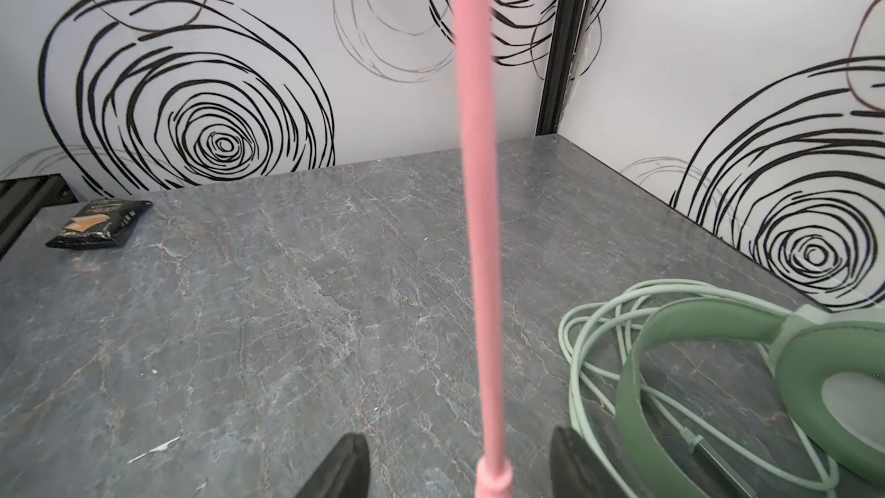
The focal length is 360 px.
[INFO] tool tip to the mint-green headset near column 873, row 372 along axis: 8.2 cm
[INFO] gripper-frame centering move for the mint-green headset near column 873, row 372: 23.4 cm to the right; 6.2 cm down
